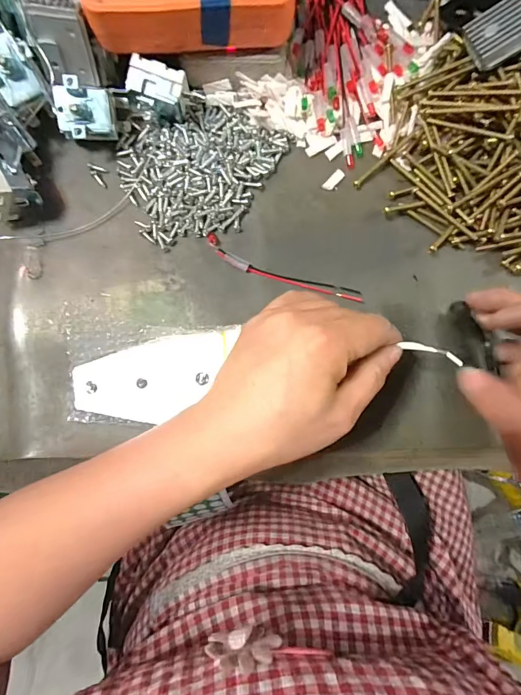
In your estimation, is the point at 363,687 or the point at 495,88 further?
the point at 495,88

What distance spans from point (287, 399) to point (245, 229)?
15.3 centimetres

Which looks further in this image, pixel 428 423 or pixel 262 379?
pixel 428 423

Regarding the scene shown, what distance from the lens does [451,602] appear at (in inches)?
13.12

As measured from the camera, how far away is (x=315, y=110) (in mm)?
264

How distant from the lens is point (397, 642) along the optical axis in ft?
0.772

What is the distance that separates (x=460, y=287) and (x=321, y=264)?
104 mm

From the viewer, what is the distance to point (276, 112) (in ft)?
0.871

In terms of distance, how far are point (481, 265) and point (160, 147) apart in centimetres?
25.3

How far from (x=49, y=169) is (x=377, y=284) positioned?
0.258 metres

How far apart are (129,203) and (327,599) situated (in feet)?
1.021

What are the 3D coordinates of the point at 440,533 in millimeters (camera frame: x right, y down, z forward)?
(182, 188, 367)

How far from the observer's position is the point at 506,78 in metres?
0.243

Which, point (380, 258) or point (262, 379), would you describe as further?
point (380, 258)

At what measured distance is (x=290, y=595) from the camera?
0.818ft

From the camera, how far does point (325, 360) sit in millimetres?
168

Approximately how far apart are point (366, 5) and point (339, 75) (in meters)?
0.071

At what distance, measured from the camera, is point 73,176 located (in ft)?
0.888

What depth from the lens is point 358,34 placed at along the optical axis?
0.275 meters

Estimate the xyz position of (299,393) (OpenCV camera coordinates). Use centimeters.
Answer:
(1.8, 2.1, 16.7)

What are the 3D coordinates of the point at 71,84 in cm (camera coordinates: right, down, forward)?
(-12.3, -17.1, 23.6)
